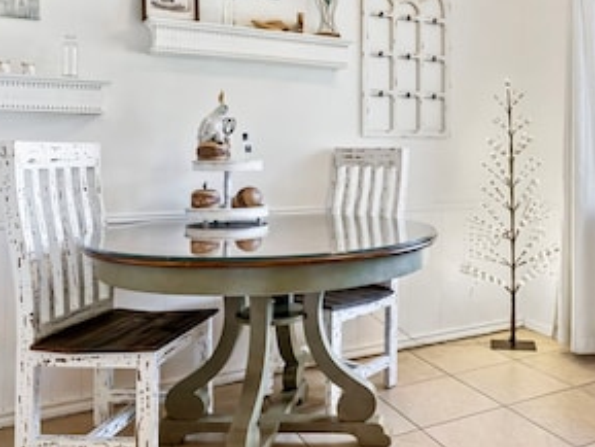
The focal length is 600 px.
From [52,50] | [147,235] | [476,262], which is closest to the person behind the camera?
[147,235]

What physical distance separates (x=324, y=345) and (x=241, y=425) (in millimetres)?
377

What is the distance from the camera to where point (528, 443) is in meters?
2.22

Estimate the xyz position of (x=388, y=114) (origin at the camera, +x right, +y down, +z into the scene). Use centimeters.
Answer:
(51, -61, 328)

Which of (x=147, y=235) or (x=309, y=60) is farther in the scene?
(x=309, y=60)

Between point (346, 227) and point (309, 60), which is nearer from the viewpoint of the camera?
point (346, 227)

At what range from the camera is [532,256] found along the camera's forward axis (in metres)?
3.49

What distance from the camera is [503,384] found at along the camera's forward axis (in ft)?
9.16

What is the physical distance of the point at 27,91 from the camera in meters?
2.58

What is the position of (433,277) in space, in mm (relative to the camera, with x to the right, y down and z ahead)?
(794, 307, 3419)

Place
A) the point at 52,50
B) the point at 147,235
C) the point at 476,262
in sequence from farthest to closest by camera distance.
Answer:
the point at 476,262 → the point at 52,50 → the point at 147,235

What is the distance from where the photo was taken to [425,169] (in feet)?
11.1

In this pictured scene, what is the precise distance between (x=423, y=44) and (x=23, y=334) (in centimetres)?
236

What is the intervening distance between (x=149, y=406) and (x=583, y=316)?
6.98ft

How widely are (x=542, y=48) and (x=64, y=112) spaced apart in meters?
2.54

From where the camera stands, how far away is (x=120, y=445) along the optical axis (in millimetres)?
2164

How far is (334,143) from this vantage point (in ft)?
10.5

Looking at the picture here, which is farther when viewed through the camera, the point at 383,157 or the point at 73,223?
the point at 383,157

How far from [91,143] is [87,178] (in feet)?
0.67

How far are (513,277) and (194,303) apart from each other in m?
1.72

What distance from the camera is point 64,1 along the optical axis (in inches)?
107

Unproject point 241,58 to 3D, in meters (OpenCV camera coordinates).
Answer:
(-0.24, -0.78, 2.90)

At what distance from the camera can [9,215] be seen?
2.14m
